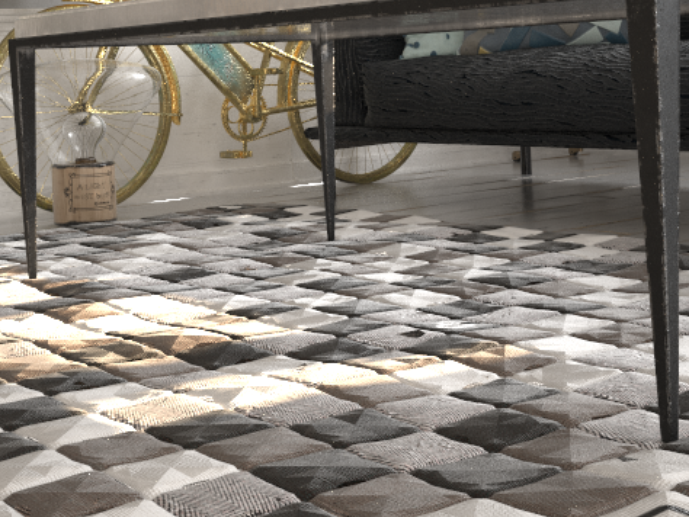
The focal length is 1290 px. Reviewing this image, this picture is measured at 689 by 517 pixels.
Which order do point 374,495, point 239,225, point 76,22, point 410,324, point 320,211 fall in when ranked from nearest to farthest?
point 374,495
point 410,324
point 76,22
point 239,225
point 320,211

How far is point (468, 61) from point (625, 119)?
0.62m

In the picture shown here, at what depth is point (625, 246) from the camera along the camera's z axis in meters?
2.51

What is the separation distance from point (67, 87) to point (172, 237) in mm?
507

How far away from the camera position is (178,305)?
6.82ft

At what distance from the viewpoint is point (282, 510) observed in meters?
1.11

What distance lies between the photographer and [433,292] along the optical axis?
211 cm

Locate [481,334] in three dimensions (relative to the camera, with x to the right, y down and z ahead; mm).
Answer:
(183, 100, 1750)

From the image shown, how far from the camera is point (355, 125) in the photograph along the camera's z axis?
11.9ft

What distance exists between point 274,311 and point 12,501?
2.86ft

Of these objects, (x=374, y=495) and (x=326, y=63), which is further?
(x=326, y=63)

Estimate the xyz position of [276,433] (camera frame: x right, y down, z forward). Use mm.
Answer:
(-68, 173, 1322)

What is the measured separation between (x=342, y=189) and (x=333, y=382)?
8.50ft

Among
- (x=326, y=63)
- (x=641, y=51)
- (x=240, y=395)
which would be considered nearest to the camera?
(x=641, y=51)

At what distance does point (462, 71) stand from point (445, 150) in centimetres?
144

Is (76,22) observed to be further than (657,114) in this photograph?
Yes

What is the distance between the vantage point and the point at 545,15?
201 cm

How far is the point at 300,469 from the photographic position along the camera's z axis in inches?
47.2

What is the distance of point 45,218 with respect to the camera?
3.59m

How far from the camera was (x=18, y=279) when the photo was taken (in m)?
2.37

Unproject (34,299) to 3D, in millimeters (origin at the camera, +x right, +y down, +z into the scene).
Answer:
(-528, 70, 2200)

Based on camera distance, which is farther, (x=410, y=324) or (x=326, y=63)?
(x=326, y=63)

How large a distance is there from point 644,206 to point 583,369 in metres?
0.37
